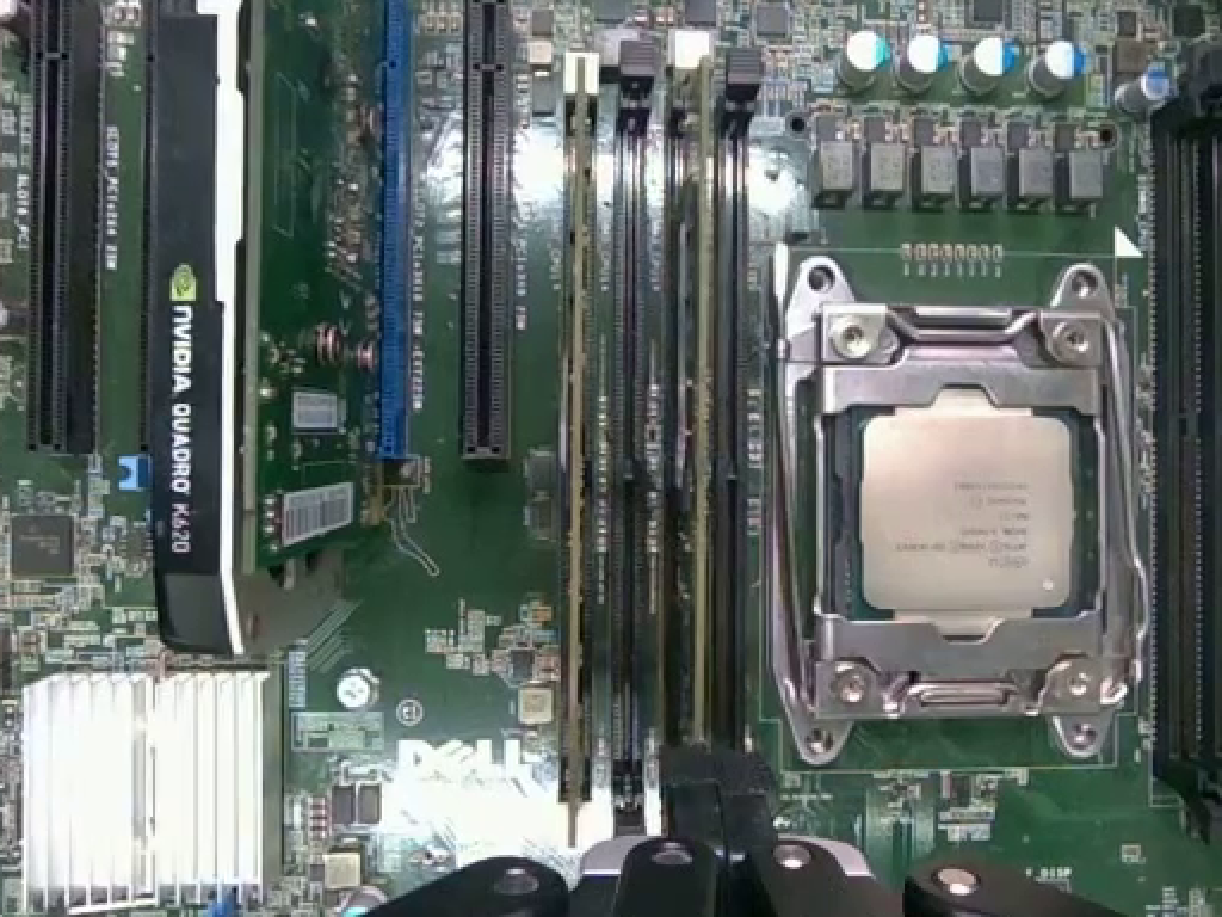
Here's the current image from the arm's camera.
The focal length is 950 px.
Looking at the finned heat sink at (144, 786), how wide is it?
4.3 centimeters
For the processor socket at (967, 514) and the black graphics card at (199, 321), which is farther from the camera?
the processor socket
The black graphics card at (199, 321) and the finned heat sink at (144, 786): distance?
10.5 centimeters
